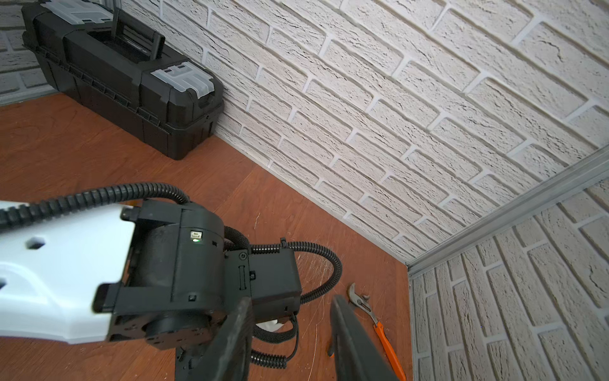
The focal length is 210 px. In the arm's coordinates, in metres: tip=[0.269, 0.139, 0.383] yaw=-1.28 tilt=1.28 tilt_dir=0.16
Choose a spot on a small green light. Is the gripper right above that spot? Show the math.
Small green light: at (197, 240)
Spot straight below the gripper: below the picture
Error right in the picture ≈ -0.051 m
Error up in the picture ≈ 0.052 m
Picture right, in the arm's axes = (cos(yaw), sin(yaw)) = (cos(-1.28), sin(-1.28)) = (0.287, -0.958)
Picture up, in the arm's axes = (-sin(yaw), cos(yaw)) = (0.958, 0.287)
Move = error right × picture right + error up × picture up = -0.051 × (0.287, -0.958) + 0.052 × (0.958, 0.287) = (0.035, 0.064) m
Target = tip + move = (0.269, 0.139) + (0.035, 0.064) = (0.304, 0.203) m
Distance to move = √(0.035² + 0.064²) = 0.073 m
Lined up (within 0.02 m)? 0.073 ≥ 0.02, so no
